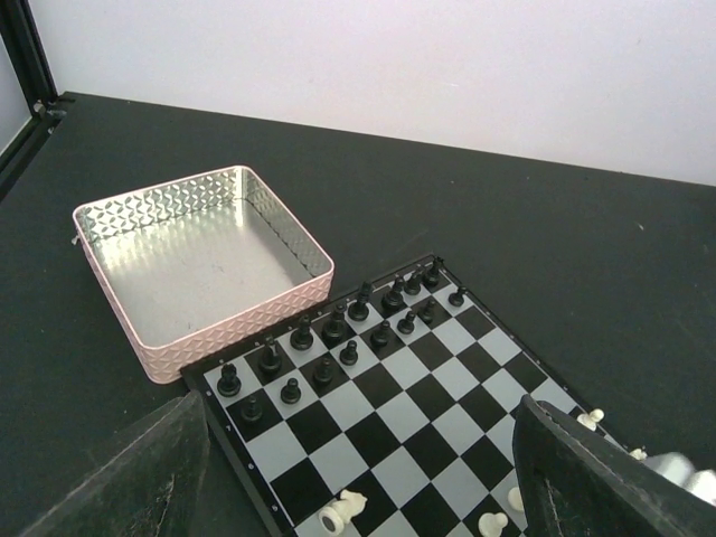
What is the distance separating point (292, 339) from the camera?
0.364 meters

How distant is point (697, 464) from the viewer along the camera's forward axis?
1.268 ft

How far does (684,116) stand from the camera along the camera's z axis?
70.6cm

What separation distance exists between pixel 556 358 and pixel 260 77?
1.712 feet

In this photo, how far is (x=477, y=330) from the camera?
41.8 cm

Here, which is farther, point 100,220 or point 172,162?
point 172,162

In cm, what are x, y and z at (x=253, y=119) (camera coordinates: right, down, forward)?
(-15.2, -21.9, 62.6)

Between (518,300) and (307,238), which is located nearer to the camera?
(307,238)

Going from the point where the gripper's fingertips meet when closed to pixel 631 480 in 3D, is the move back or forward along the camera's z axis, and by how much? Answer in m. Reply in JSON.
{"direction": "back", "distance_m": 0.037}

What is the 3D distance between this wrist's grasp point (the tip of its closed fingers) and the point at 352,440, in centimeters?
24.5

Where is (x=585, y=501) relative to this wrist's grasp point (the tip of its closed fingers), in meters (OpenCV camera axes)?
(0.034, 0.002, -0.030)

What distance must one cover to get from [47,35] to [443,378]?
636 millimetres

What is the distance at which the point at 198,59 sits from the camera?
1.922 ft

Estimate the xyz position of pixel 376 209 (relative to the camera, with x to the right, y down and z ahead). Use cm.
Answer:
(2.0, -7.6, 53.6)

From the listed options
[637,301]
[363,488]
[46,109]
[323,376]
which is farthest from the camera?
[46,109]

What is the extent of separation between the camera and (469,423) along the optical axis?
0.351 meters

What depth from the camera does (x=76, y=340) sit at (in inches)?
13.75

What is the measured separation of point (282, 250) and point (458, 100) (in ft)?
1.271

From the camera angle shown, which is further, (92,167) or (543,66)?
(543,66)

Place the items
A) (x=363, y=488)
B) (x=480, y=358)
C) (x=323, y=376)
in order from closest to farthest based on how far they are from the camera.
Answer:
(x=363, y=488)
(x=323, y=376)
(x=480, y=358)

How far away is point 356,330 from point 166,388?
16.0 cm

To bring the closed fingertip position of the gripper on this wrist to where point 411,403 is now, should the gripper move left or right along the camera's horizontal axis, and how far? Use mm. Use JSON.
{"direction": "right", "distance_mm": 41}

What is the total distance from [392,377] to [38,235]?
14.12 inches

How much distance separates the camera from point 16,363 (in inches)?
12.91

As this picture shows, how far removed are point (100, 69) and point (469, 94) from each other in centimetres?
52.0

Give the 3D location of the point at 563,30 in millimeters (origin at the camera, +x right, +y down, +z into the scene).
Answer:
(278, -329, 592)

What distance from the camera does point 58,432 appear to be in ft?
0.990
